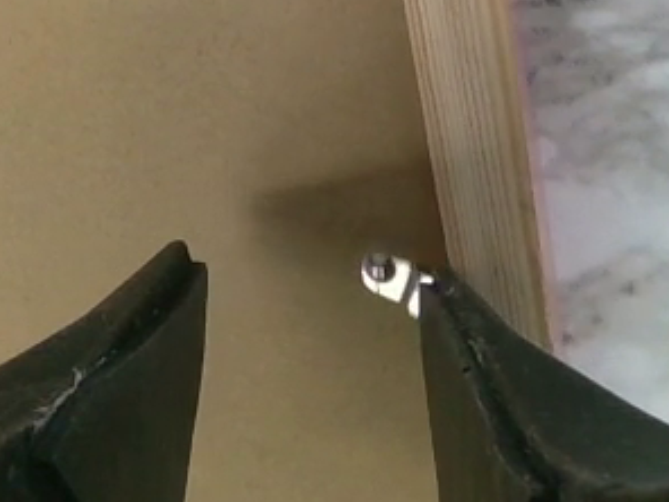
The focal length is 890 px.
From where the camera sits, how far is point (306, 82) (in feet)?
0.534

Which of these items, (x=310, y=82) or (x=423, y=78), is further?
(x=310, y=82)

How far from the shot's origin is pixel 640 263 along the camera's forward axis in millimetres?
161

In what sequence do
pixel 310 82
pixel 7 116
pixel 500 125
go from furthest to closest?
pixel 7 116 > pixel 310 82 > pixel 500 125

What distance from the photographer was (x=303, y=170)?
0.558 ft

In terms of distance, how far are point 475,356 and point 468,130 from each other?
0.051 m

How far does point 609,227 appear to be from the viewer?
16.0 cm

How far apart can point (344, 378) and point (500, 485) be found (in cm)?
10.7

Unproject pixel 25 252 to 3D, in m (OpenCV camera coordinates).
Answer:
(-0.067, 0.000, 0.195)

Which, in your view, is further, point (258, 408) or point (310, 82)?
point (258, 408)

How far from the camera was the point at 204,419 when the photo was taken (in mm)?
199

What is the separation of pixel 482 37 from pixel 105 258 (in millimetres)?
97

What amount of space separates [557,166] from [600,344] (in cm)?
3.7

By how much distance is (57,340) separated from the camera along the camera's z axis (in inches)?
4.21

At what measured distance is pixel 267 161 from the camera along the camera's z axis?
172 mm

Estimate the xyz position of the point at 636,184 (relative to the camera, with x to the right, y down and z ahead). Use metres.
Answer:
(0.053, -0.012, 0.155)

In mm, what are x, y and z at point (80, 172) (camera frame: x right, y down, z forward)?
(-53, -16, 184)

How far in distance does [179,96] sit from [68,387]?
9.0cm

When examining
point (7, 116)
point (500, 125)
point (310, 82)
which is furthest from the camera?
point (7, 116)

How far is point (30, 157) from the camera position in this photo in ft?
0.608

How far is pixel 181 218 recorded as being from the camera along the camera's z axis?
0.182 m

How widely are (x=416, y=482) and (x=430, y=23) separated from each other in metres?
0.102

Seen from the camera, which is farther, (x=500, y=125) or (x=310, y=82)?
(x=310, y=82)
